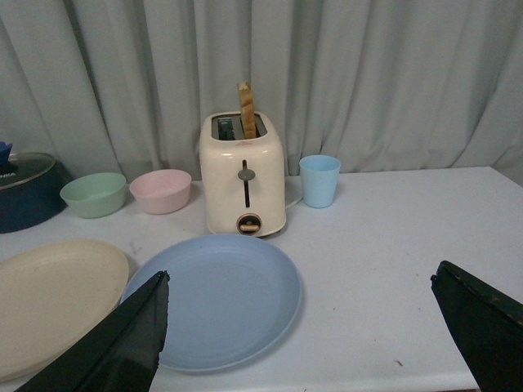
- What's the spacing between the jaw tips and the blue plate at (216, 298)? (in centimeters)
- 35.7 cm away.
